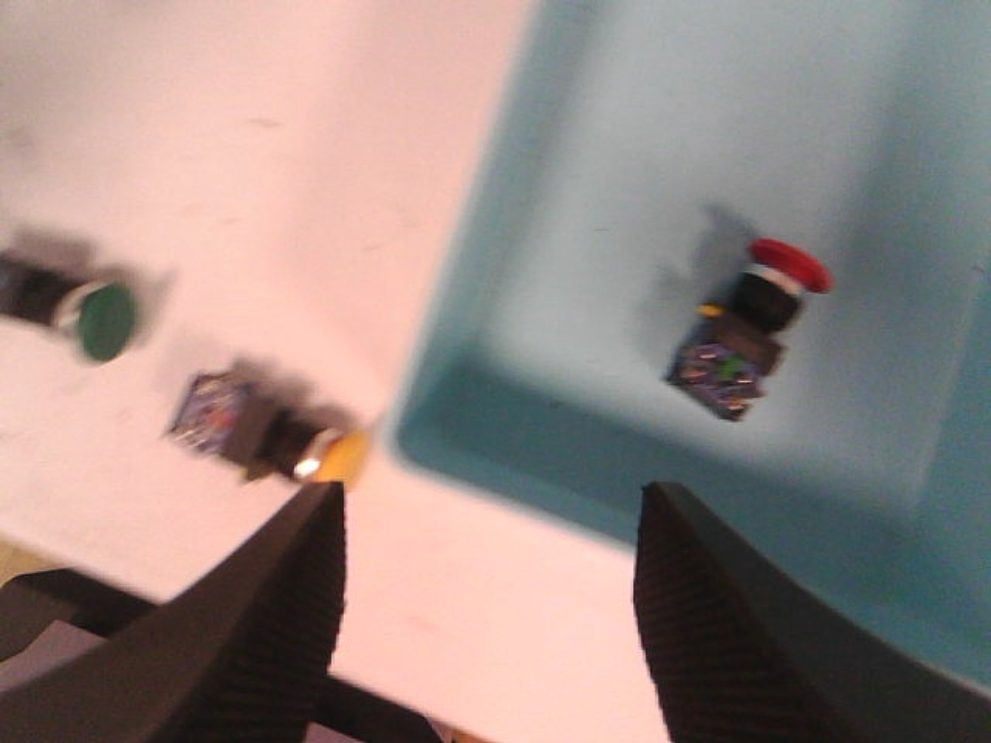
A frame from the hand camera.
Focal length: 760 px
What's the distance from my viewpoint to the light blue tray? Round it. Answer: About 14 inches.
